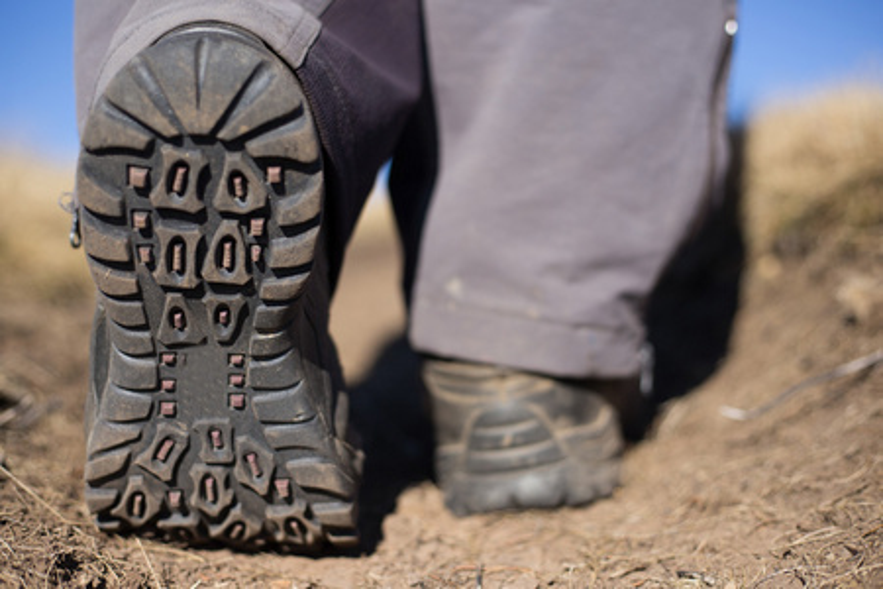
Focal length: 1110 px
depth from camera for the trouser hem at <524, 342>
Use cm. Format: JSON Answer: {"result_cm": 90.4}
